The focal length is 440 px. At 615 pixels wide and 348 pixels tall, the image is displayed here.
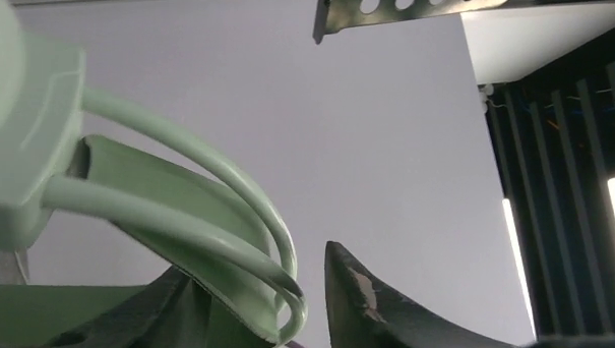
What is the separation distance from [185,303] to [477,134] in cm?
96.5

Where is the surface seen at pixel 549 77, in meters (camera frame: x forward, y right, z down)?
(2.623, 1.363, -0.540)

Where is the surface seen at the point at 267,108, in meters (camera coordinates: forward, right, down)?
(0.883, -0.081, -0.130)

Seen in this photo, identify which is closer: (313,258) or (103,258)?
(103,258)

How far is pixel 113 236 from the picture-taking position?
2.506 feet

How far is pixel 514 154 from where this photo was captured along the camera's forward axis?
291.2 centimetres

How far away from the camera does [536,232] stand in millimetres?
2776

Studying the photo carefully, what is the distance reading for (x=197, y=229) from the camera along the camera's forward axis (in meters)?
0.10

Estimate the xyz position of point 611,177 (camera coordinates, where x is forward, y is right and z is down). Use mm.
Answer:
(2361, 1549, 22)

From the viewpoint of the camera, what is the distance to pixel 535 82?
2698 mm

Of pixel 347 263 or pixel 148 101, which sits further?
pixel 148 101

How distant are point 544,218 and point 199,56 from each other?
255.8 cm

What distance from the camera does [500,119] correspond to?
2.93 m

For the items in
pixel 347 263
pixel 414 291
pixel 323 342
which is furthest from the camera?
pixel 414 291

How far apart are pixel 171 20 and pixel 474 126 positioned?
2.203 ft

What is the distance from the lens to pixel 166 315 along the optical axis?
87 millimetres

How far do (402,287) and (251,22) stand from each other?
2.013 feet

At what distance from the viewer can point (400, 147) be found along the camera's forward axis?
36.55 inches

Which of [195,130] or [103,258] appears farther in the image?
[195,130]

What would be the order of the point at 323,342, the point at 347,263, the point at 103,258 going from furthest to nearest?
the point at 323,342 > the point at 103,258 > the point at 347,263

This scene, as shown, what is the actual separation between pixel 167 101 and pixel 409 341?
2.748ft

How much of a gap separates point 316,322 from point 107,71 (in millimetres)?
621

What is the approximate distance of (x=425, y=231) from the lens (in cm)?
90.1
